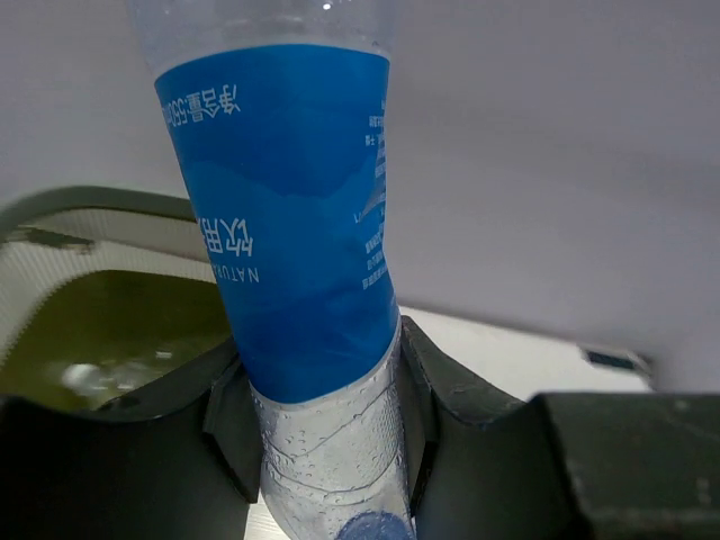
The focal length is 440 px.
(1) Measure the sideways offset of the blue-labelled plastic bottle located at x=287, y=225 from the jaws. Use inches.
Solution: 0.3 left
